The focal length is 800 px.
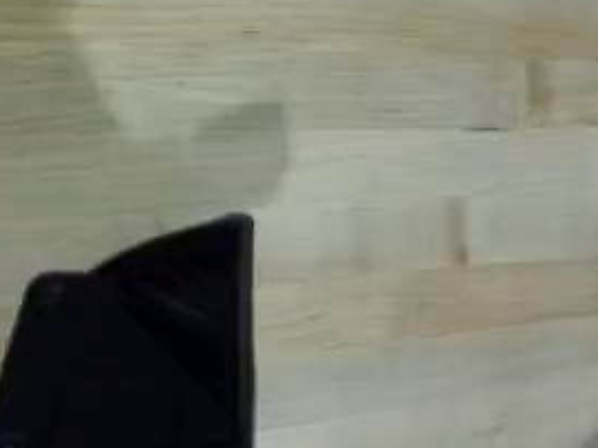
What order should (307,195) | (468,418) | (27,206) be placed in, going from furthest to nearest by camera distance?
(468,418) → (307,195) → (27,206)

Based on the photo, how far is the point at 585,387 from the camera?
1.979ft

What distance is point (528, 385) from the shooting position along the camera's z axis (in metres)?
0.578

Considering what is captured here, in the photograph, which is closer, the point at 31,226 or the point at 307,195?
the point at 31,226

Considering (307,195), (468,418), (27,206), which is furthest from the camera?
(468,418)

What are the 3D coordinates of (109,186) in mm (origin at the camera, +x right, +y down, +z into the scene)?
(-103, -20, 428)

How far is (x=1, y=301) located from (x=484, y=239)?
309mm

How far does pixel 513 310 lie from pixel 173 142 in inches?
10.60

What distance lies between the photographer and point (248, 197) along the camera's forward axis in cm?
46.3

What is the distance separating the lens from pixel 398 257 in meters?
0.515

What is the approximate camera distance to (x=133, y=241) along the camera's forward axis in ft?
1.430

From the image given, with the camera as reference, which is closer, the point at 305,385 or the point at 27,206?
the point at 27,206

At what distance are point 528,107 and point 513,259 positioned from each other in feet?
0.338

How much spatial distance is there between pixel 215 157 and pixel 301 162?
2.15 inches

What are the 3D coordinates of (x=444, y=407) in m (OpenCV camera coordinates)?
(0.097, 0.122, 0.549)

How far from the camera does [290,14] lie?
0.461 metres

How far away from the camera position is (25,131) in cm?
40.5

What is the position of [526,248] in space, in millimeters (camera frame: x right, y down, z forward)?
(155, 16, 561)

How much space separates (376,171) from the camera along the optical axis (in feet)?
1.640

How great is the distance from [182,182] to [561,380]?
322 mm

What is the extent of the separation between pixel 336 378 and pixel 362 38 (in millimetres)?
210

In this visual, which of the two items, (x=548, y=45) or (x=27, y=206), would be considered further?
(x=548, y=45)

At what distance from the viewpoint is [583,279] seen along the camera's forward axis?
588mm
